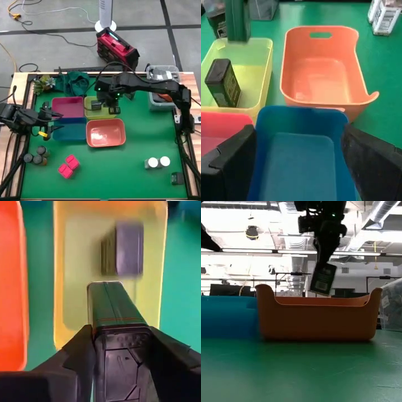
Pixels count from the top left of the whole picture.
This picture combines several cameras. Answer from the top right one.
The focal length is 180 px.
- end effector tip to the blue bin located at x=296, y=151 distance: 0.191 m
